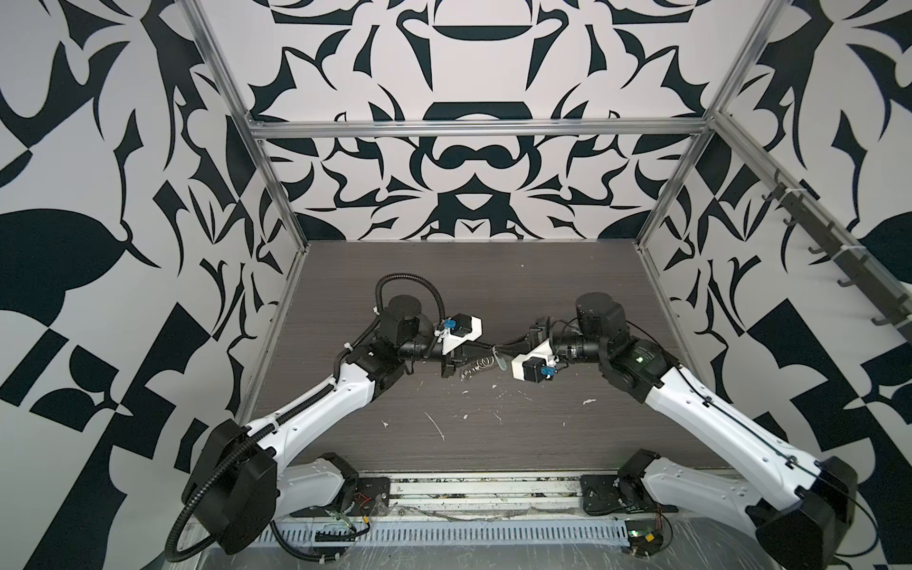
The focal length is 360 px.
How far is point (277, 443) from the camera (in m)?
0.431
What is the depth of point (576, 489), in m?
0.768
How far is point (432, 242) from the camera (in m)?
1.269
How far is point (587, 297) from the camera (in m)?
0.573
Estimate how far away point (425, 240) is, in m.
1.272
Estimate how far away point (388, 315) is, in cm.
58.8
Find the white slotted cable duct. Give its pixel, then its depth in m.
(449, 533), 0.717 m
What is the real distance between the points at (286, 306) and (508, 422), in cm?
74.0
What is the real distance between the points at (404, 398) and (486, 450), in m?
0.230
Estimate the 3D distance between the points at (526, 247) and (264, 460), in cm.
101.3
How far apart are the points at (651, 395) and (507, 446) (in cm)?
41.5
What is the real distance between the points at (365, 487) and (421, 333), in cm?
37.7
